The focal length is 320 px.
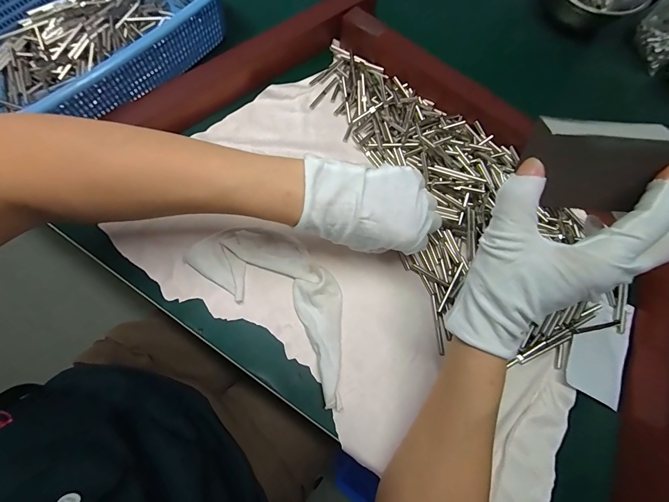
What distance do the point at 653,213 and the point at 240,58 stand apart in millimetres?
374

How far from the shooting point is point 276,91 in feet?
1.20

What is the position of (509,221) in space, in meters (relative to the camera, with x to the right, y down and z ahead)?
(0.102, -0.017, 0.187)

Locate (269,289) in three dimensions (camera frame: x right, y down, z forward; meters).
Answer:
(-0.061, 0.036, 0.299)

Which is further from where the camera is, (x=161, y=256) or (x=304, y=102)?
(x=304, y=102)

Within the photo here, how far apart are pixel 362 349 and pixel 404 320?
0.157ft

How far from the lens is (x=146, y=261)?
11.83 inches

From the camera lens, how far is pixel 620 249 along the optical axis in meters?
0.17

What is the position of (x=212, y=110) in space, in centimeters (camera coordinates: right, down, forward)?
(-13.7, -15.8, 35.7)

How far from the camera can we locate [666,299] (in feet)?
1.01

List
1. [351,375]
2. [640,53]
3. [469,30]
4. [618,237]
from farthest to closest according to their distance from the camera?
1. [469,30]
2. [640,53]
3. [351,375]
4. [618,237]

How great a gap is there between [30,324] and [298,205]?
0.67 meters

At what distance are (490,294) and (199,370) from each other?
15.90 inches

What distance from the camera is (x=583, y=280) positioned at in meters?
0.18

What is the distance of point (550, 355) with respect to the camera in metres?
0.29

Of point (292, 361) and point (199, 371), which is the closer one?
point (292, 361)

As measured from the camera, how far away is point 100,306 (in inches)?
25.34

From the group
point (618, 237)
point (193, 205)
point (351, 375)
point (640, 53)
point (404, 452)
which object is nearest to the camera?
point (618, 237)

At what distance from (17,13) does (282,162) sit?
39.3 centimetres

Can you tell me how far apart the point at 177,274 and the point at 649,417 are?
43.1cm

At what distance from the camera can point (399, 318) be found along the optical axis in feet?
0.99

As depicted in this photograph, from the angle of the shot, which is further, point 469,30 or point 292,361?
point 469,30

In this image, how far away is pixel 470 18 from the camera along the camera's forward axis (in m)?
0.58
